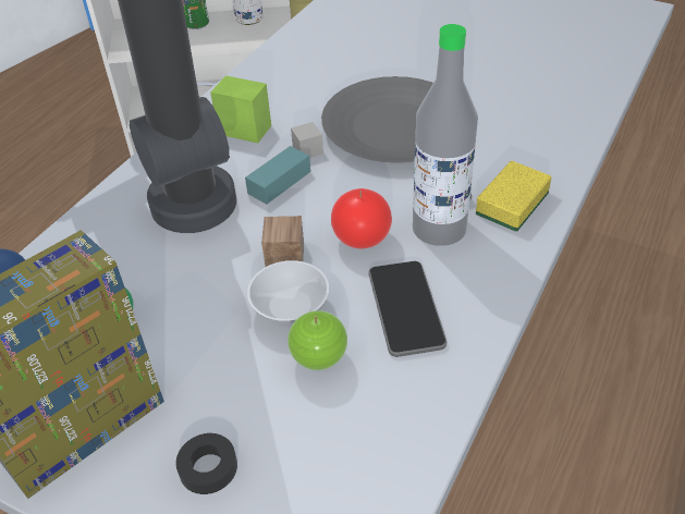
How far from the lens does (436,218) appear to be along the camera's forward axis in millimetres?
1023

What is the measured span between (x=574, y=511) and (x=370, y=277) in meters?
1.02

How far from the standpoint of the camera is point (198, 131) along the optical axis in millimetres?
1016

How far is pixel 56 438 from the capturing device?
80.0cm

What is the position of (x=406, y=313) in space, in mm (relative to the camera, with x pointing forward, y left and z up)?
(964, -80, -70)

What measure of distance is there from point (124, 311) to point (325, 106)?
0.60m

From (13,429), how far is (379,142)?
687 millimetres

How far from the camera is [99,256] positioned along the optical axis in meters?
0.74

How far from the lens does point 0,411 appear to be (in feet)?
2.39

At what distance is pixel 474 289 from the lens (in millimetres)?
999

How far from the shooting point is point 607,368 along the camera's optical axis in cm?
199.2

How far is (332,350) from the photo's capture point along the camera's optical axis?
2.887 feet

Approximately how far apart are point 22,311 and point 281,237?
1.245ft

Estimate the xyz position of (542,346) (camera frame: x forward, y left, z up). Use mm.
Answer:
(2051, -533, -239)

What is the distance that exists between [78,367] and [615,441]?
144.4 cm

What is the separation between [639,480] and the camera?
1.76m

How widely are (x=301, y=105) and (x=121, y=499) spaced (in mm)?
722

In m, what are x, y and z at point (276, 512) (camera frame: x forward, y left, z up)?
(0.794, 0.067, -0.259)
